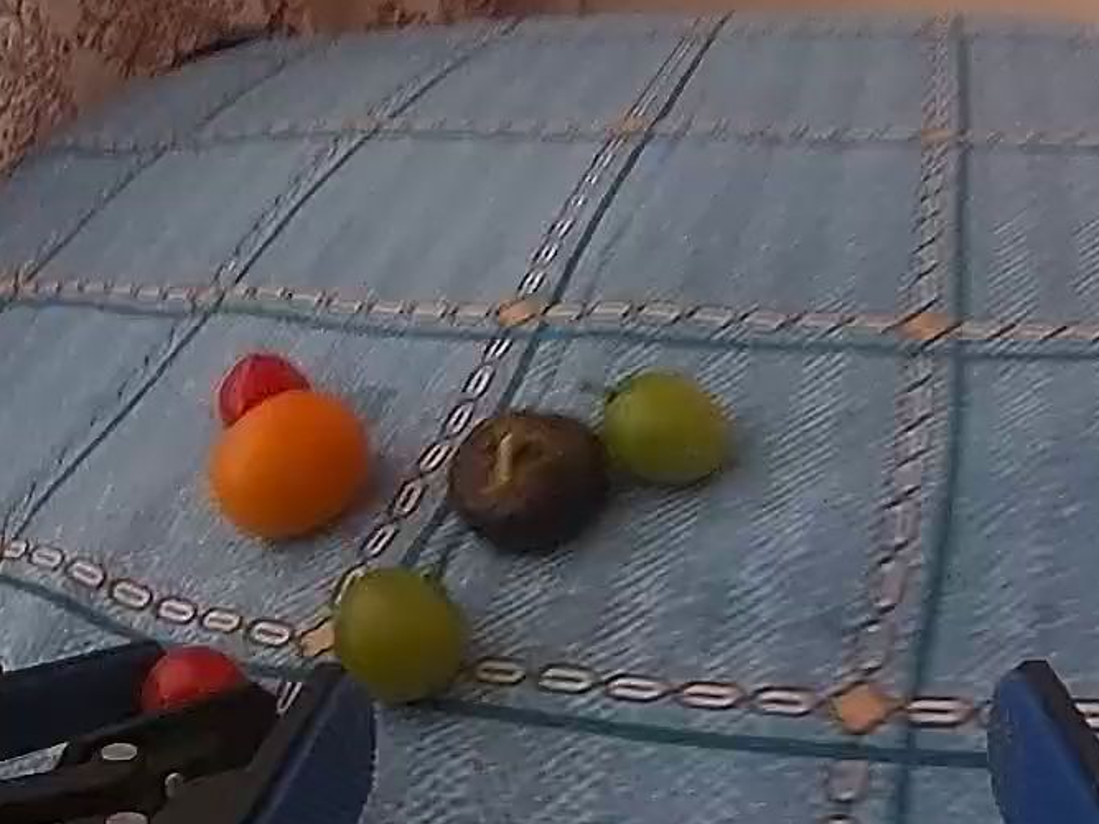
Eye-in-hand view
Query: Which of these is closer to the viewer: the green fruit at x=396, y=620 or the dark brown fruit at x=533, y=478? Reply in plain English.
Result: Closer: the green fruit
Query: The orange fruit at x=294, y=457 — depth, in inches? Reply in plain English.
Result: 10 in.
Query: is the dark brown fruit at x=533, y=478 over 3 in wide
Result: No.
